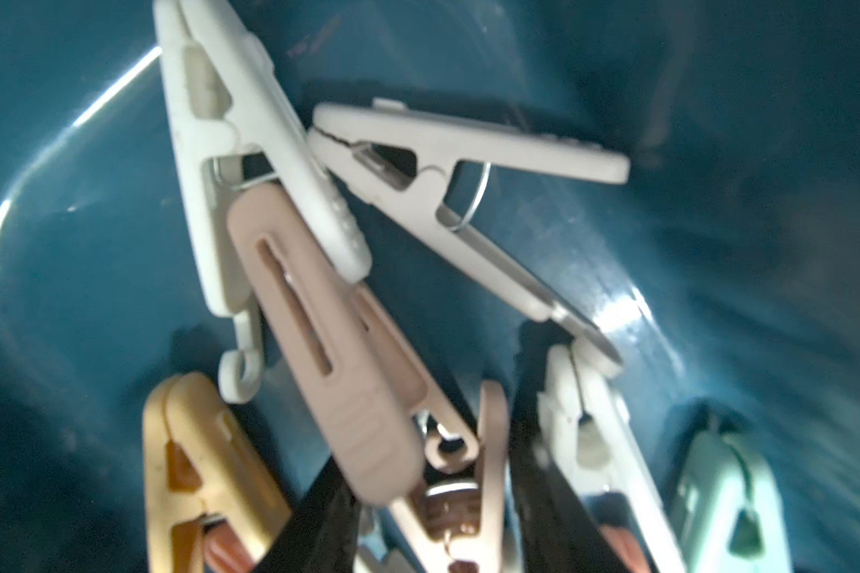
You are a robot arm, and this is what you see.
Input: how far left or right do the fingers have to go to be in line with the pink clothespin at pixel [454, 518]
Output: 0.6 cm to the right.
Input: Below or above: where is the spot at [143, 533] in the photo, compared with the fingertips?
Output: The spot at [143, 533] appears below the fingertips in the photo.
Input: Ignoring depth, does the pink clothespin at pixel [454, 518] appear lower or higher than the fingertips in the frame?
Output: The pink clothespin at pixel [454, 518] is lower in the frame.
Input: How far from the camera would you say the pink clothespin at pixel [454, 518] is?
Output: About 8.8 cm from the camera.
